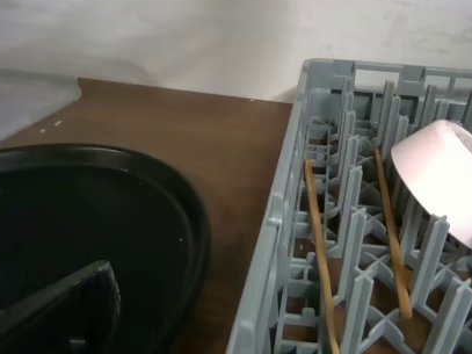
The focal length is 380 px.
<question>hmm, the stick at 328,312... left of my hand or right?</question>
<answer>right</answer>
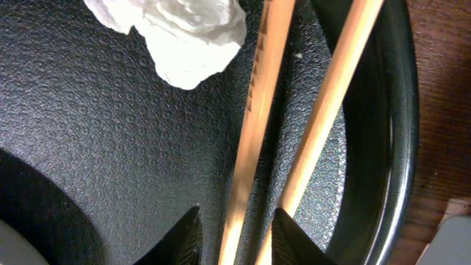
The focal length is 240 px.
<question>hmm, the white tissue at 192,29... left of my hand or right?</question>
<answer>left</answer>
